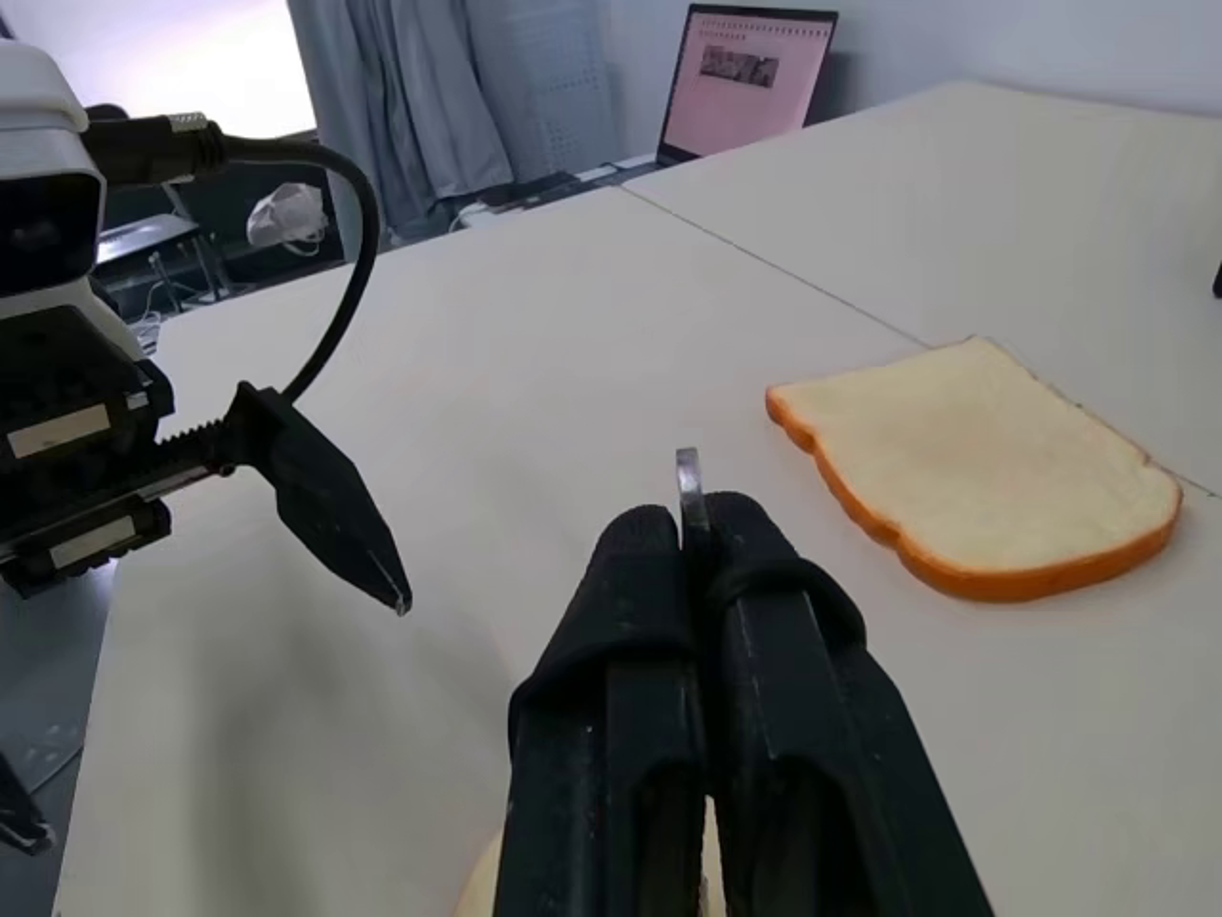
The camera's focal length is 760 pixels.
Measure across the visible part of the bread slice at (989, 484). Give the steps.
Actual size ≈ 13.4 cm
Edge pixels: (840, 376), (1115, 575)
Apparent size = √((1115 - 840)² + (575 - 376)²) = 339 px
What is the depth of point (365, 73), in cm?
122.1
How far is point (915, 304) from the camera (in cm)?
40.3
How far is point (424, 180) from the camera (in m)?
1.319
